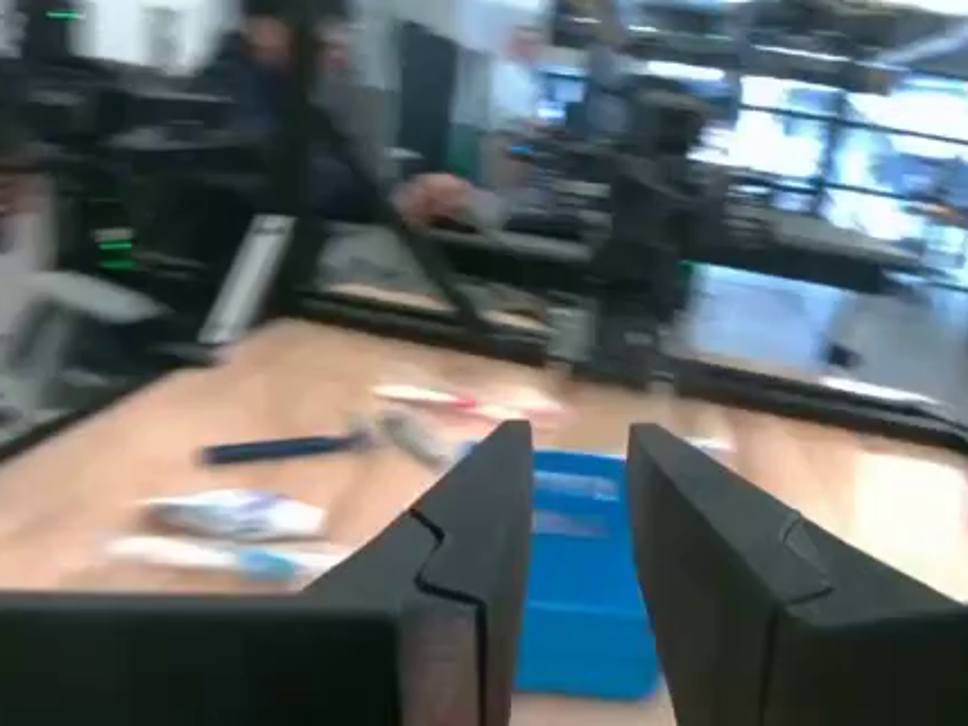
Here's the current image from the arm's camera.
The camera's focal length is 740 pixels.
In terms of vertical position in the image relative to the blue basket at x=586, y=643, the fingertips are further up.
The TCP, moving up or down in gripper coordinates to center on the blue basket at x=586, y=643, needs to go 18cm down.
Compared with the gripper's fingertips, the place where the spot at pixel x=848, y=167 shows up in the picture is higher.
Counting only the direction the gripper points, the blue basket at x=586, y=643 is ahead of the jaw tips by 15cm.
